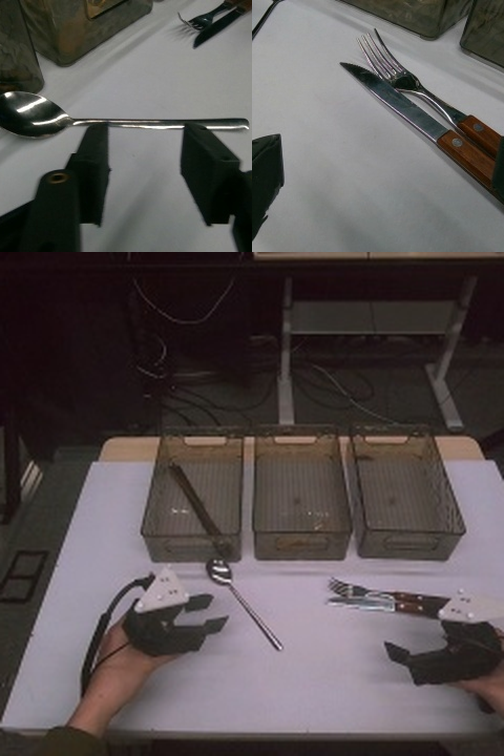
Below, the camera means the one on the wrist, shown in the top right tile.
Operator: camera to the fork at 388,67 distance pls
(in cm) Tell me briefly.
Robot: Estimated at 19.1 cm.
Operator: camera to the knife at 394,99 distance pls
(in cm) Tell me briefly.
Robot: Estimated at 16.7 cm.
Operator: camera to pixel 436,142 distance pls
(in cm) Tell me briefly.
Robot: Estimated at 14.4 cm.
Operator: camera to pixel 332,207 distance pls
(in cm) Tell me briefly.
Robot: Estimated at 12.2 cm.
